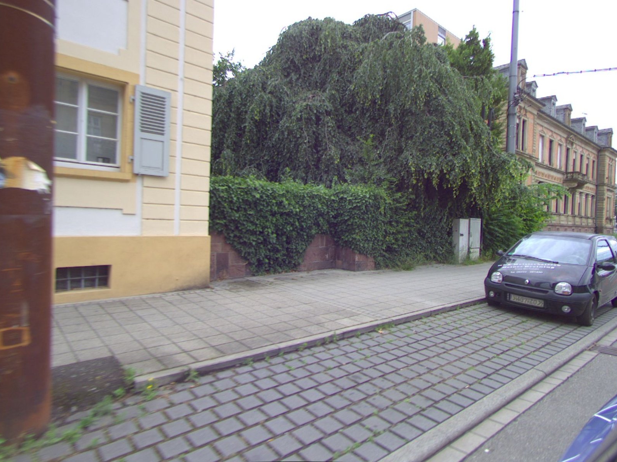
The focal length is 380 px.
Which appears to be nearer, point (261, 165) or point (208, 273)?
point (208, 273)

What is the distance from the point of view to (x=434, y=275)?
9.55m

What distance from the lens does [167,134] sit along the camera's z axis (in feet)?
20.4

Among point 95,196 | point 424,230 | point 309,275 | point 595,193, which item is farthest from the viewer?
point 595,193

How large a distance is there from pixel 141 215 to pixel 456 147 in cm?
831

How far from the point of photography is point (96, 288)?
18.8 feet

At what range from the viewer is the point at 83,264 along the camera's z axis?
548 centimetres

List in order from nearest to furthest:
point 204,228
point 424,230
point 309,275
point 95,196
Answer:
point 95,196, point 204,228, point 309,275, point 424,230

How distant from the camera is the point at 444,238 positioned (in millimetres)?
12292

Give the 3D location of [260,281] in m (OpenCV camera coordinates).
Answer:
(-0.97, 0.97, 7.68)

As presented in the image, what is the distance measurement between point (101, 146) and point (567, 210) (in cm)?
4645

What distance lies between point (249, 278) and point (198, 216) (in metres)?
1.90

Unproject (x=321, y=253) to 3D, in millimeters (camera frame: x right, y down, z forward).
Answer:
(324, 545, 9666)

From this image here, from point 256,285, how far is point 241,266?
2.95ft

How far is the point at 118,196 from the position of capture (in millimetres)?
5811

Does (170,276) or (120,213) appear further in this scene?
(170,276)

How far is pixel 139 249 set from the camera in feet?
19.7

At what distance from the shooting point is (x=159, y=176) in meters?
6.21

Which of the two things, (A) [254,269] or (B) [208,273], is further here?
(A) [254,269]

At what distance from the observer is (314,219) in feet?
30.4

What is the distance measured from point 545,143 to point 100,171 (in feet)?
130

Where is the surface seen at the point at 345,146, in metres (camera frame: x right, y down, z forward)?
(1.11, -2.45, 11.46)

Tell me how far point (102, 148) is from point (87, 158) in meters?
0.30
